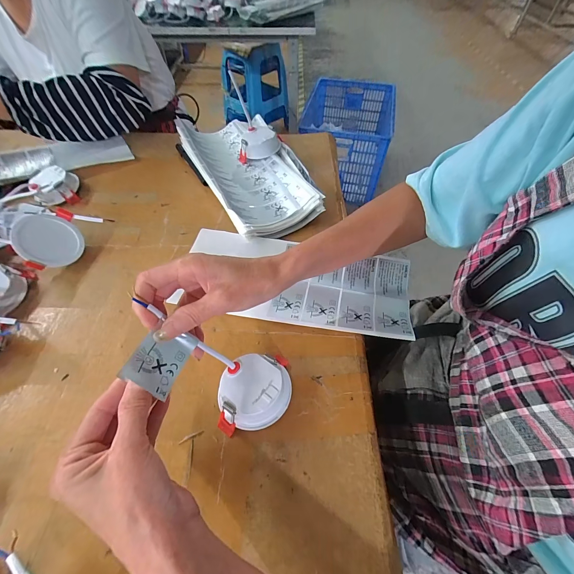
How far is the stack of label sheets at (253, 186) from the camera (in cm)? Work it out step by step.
Edges: (181, 119), (259, 236)
Physical size ≈ 24.4 cm
Size in pixels = sqrt((259 - 181)^2 + (236 - 119)^2) = 141 px
Focal length ≈ 290 px
Depth = focal length * physical size / size in pixels = 290 * 24.4 / 141 = 50.2 cm
